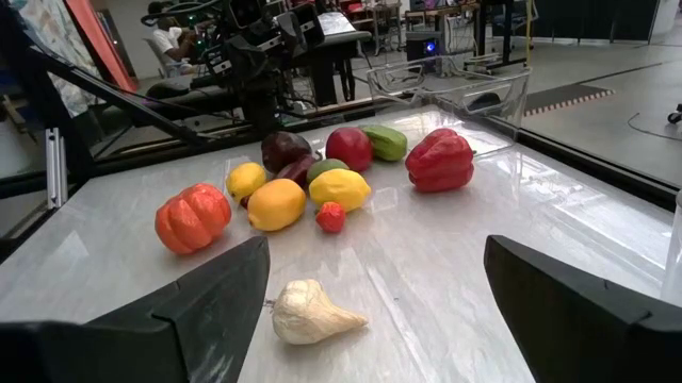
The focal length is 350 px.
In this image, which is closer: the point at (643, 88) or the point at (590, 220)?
The point at (590, 220).
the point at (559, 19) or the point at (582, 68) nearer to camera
The point at (582, 68).
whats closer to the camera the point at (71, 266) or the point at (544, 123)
The point at (71, 266).
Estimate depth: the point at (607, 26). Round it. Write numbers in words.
Five hundred thirty-one centimetres.
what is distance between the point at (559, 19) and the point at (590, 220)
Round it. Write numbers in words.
Six hundred ninety-one centimetres.
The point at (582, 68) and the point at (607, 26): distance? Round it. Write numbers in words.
One hundred sixty-one centimetres.
